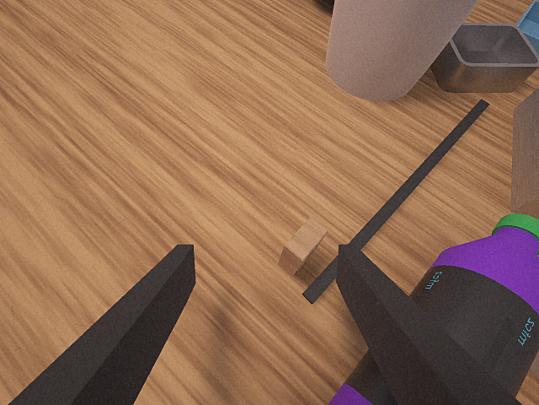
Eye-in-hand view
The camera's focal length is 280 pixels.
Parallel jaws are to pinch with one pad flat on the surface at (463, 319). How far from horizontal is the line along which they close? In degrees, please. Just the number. 63
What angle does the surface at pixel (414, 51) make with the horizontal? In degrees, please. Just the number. 87
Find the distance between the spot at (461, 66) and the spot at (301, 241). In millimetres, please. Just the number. 266
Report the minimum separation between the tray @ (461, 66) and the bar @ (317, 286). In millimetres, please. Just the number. 16
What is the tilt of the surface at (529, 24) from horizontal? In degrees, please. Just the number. 1
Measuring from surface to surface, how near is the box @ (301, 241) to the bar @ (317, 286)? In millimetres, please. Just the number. 14
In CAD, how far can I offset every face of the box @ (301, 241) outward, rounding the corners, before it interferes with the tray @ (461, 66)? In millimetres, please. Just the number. 248
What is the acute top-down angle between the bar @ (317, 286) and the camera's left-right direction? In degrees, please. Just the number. 45
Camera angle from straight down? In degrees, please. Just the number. 26
